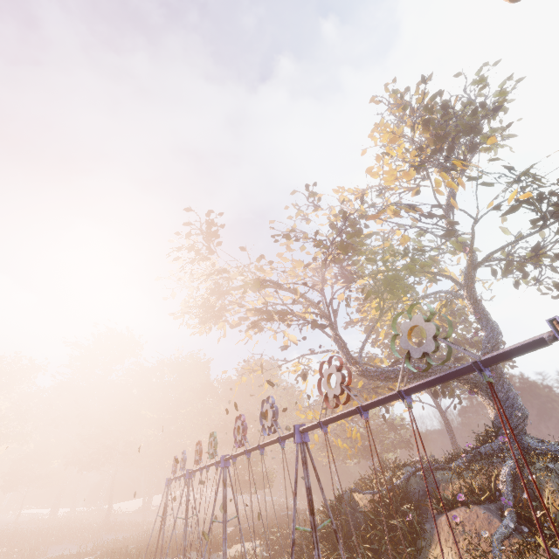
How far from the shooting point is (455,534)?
10562mm

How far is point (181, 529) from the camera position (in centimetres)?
4388

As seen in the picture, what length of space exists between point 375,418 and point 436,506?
159 ft

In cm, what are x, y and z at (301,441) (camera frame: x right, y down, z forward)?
(57, 415, 715)

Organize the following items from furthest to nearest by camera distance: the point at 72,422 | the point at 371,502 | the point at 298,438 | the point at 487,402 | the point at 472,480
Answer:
the point at 72,422 → the point at 487,402 → the point at 371,502 → the point at 472,480 → the point at 298,438

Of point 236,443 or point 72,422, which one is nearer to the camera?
point 236,443

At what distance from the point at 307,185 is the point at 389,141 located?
8657 millimetres

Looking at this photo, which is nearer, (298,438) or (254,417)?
(298,438)

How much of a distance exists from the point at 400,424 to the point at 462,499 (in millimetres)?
39221

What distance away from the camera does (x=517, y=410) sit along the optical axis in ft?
49.8

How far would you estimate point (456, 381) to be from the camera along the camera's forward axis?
17875 millimetres

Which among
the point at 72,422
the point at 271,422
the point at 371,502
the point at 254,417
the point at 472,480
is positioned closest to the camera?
the point at 271,422

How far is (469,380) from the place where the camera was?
17562mm

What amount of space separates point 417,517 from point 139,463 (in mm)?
66582

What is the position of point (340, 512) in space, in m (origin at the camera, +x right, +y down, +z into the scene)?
(3.02, 11.59, 13.91)

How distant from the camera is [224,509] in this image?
10477 millimetres

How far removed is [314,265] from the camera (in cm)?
2228

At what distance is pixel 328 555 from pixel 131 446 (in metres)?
55.9

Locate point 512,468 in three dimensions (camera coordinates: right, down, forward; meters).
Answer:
(10.79, 8.76, 12.95)

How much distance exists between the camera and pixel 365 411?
18.4ft

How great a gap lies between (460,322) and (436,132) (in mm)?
28093

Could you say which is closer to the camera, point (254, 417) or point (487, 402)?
point (487, 402)

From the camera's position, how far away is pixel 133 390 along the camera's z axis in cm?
7069
